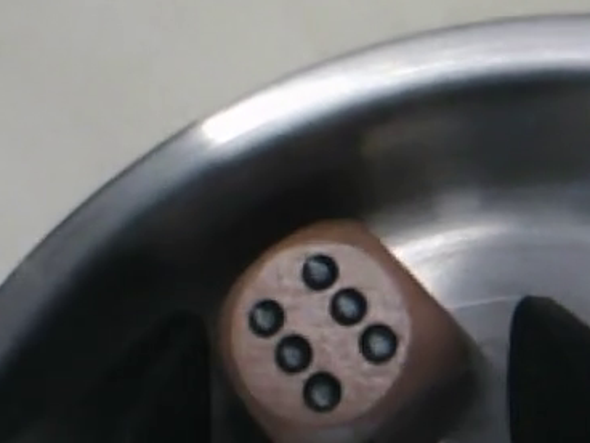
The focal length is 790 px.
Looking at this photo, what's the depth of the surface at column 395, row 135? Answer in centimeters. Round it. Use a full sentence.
Along the camera's viewing axis, the surface at column 395, row 135 is 11 cm out.

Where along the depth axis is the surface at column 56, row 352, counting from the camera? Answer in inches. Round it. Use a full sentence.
The surface at column 56, row 352 is at a depth of 4 in.

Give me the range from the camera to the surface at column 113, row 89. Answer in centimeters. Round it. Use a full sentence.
The surface at column 113, row 89 appears at a camera distance of 16 cm.

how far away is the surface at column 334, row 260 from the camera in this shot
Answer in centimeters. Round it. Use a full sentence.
In camera coordinates, the surface at column 334, row 260 has a depth of 11 cm.

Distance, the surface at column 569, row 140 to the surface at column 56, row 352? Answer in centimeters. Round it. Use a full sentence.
The Euclidean distance from the surface at column 569, row 140 to the surface at column 56, row 352 measures 8 cm.

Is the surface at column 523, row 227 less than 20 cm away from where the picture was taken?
yes

